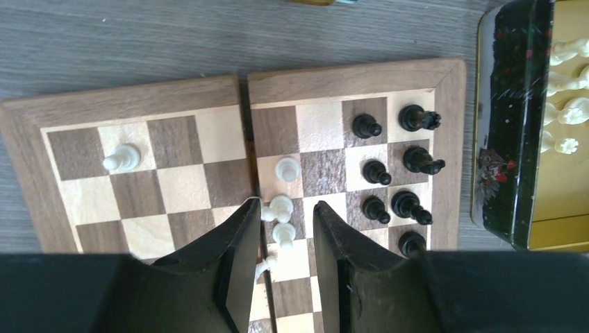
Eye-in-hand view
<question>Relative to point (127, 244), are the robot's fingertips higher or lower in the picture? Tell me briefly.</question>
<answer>The robot's fingertips are higher in the picture.</answer>
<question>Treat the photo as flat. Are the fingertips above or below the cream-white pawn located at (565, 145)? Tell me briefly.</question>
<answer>In the photo, the fingertips are below the cream-white pawn located at (565, 145).</answer>
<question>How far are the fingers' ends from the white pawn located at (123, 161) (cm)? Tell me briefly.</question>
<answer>Straight-line range from the fingertips to the white pawn located at (123, 161): 10.3 cm.</answer>
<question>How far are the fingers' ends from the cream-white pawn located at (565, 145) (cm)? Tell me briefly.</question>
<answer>Straight-line range from the fingertips to the cream-white pawn located at (565, 145): 20.7 cm.</answer>
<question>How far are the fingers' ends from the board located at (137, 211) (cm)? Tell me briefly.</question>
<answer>Straight-line range from the fingertips to the board located at (137, 211): 10.8 cm.</answer>
